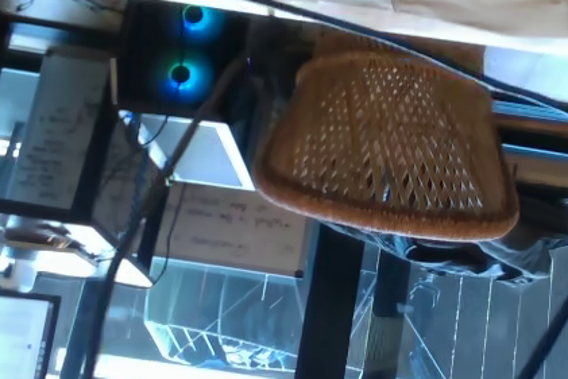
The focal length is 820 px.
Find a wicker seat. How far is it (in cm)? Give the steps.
Location: (387, 149)
Endpoints: (278, 117), (508, 167)
Size in the image = √((508 - 278)² + (167 - 117)²) = 235 px
True size ≈ 43.5 cm
Depth = focal length × true size / size in the image = 820 × 43.5 / 235 = 151.8 cm
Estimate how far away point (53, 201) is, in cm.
231.5
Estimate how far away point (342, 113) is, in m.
1.467
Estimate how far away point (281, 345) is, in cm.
287.5
